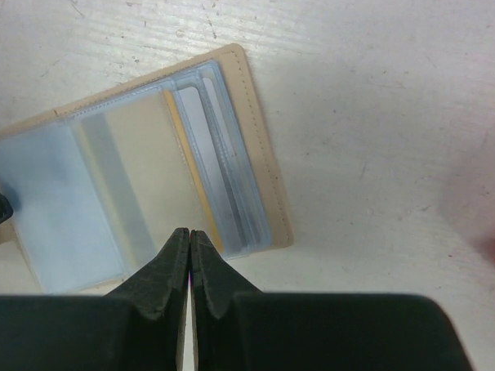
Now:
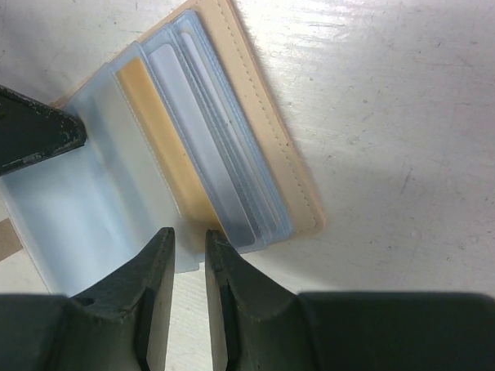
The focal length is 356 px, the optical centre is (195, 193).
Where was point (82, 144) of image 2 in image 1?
moved
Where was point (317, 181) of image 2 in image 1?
[298, 174]
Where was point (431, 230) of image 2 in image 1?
[381, 207]
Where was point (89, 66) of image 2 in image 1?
[92, 74]
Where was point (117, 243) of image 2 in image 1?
[110, 242]
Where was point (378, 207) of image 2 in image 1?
[344, 193]
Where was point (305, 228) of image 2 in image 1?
[287, 213]
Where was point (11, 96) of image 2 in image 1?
moved
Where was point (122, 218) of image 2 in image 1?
[117, 217]
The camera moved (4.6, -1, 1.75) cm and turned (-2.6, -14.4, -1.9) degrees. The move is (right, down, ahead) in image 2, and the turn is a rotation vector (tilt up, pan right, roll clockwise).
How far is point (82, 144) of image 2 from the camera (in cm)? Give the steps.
In image 1: it moved, so can't triangulate
Estimated depth: about 17.6 cm
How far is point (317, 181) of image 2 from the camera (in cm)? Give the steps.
In image 1: (298, 174)
Lens distortion: small
Without the rotation = (298, 174) rotated by (2.6, 14.4, 1.9) degrees = (407, 160)
Shift in x = 407 - 317 = 90 px
Pixels from centre = 407 - 195 = 212 px
Depth = (focal length * move right - pixels from centre * move ahead) / shift = (356 * 4.6 - 212 * 1.75) / 90 = (1637.6 - 371) / 90 = 1266.6 / 90 = 14.1 cm
